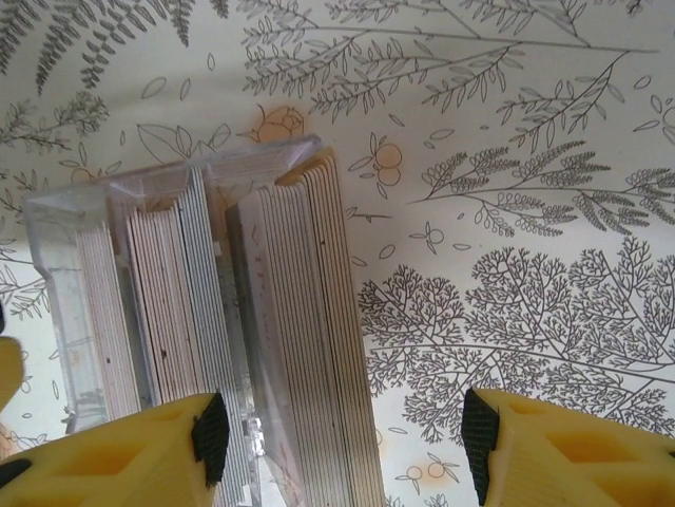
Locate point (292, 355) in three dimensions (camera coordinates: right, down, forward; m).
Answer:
(-0.011, 0.024, 0.096)

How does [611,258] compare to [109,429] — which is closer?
[109,429]

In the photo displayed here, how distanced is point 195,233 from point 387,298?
0.086m

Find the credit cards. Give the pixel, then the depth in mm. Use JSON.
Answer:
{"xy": [306, 338], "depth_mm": 95}

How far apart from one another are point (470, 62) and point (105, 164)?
0.155 m

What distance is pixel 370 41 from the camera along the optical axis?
16.0cm

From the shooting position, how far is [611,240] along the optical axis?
0.158 metres

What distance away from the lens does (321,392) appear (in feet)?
0.316

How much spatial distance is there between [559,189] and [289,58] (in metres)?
0.118

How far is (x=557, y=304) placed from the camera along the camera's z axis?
16.2 cm

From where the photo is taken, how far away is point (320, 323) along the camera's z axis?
0.094 meters

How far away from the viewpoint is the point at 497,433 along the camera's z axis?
0.075 metres

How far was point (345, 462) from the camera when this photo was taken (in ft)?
0.324

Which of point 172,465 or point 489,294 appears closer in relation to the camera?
point 172,465

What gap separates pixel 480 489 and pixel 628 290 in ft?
0.382

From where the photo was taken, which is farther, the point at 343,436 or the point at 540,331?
the point at 540,331

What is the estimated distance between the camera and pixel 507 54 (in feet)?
0.512

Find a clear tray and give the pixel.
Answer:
(63,263)

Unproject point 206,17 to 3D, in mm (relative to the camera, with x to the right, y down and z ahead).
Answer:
(-54, -95, 165)
